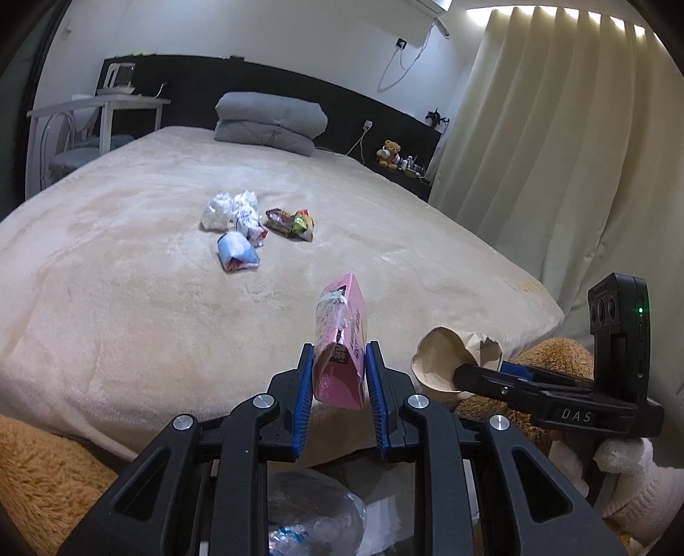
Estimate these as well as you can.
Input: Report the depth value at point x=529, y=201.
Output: 123.6 cm
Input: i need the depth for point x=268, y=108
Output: 129.9 cm
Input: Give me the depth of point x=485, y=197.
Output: 171.3 cm
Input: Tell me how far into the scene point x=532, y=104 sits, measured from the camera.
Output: 121.2 cm
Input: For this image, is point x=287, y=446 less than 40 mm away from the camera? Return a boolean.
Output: False
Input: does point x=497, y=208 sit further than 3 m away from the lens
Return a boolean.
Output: False
